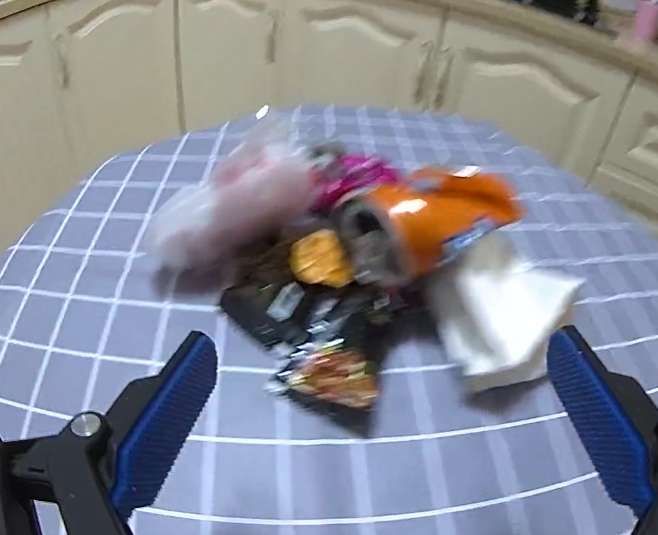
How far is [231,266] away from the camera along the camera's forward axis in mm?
258

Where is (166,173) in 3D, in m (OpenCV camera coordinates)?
(-0.132, -0.072, 0.323)

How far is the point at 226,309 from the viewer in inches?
9.15

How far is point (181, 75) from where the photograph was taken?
3.928 ft

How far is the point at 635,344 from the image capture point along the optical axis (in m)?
0.22

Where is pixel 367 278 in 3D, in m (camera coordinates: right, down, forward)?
(0.019, 0.006, 0.216)

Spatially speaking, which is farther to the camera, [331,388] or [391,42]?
[391,42]

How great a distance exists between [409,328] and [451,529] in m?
0.11

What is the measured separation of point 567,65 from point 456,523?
820mm

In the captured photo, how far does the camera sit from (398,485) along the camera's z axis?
0.562 ft

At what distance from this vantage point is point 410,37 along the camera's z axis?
0.80 meters

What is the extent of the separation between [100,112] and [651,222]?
1.43m

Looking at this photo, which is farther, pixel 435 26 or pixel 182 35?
pixel 182 35

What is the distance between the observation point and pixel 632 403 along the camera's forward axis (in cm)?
7.1

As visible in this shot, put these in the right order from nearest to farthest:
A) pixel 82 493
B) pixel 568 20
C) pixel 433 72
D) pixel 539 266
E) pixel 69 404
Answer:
pixel 82 493, pixel 69 404, pixel 539 266, pixel 568 20, pixel 433 72

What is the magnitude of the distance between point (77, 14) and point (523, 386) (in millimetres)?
1157

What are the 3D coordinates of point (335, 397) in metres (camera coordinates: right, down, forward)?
(0.002, 0.060, 0.190)

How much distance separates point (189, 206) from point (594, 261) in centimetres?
27.9

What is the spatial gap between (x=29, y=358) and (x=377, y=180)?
23.0cm

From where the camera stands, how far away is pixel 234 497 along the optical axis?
0.537 feet

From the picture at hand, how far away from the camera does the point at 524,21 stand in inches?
25.95

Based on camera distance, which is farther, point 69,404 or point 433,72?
point 433,72

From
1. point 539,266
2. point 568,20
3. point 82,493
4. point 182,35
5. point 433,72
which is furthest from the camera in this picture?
point 182,35
